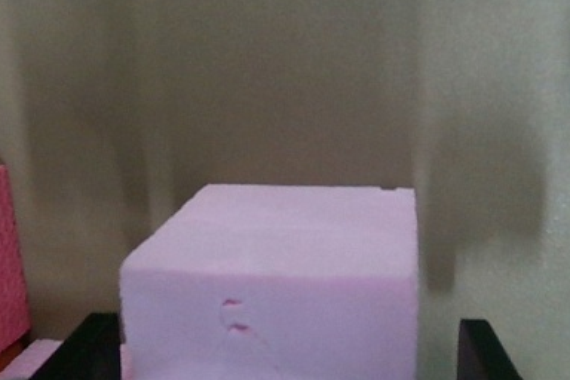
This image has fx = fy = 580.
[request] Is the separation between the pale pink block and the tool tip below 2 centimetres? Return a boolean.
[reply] false
